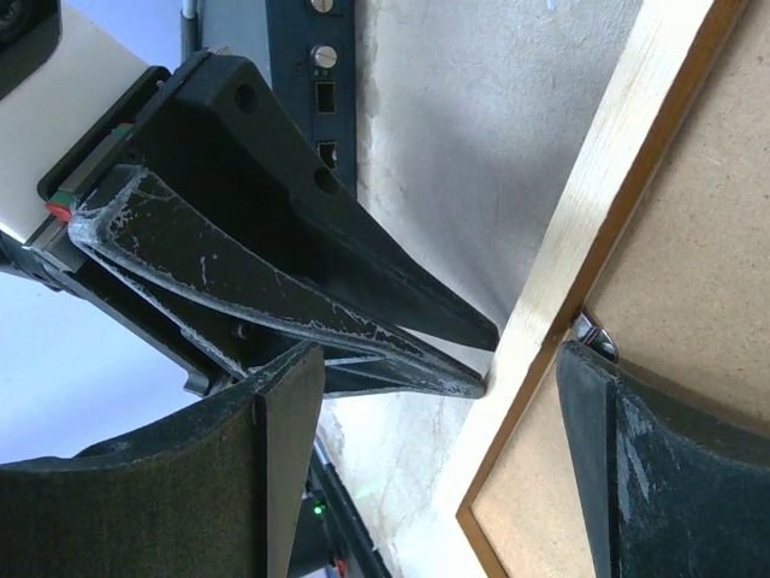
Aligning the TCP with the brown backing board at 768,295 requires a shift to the right.
